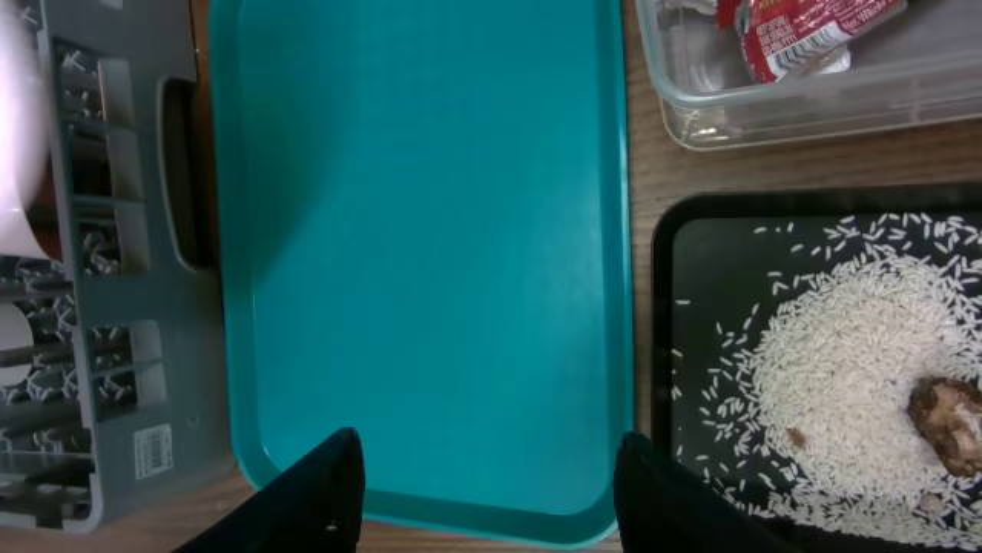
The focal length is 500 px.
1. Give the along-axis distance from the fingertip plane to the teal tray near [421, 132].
Roughly 10.7 inches.
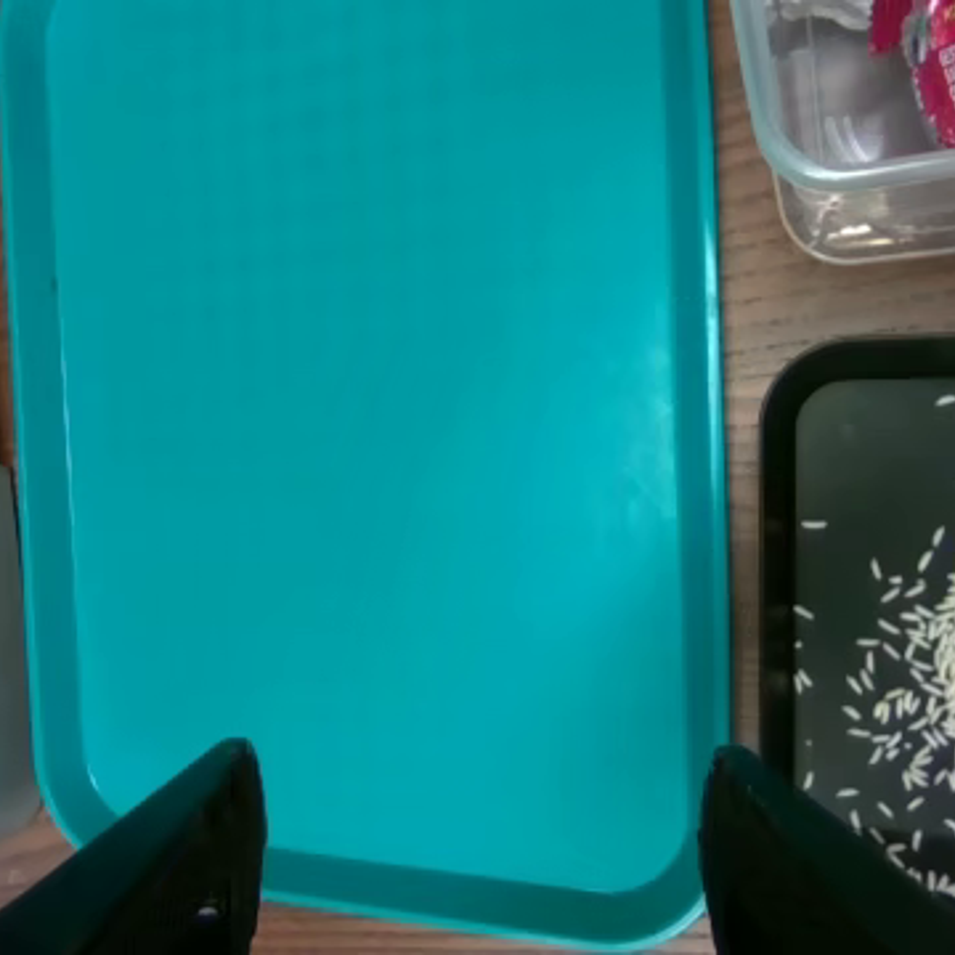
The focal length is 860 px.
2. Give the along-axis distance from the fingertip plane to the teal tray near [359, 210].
Roughly 10.8 inches.
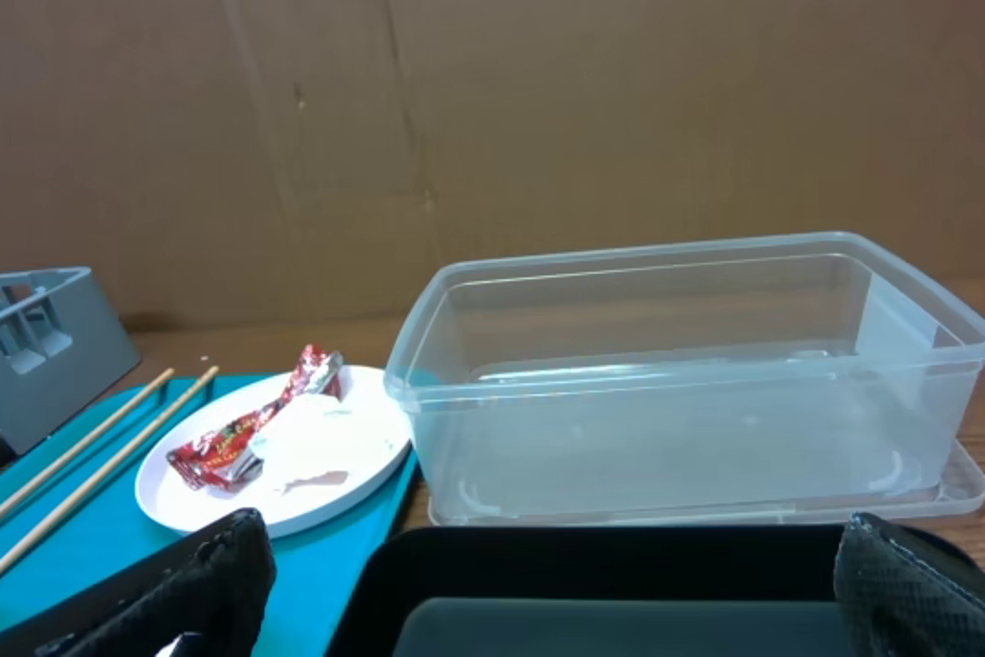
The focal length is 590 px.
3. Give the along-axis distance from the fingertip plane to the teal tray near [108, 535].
Roughly 8.1 inches.
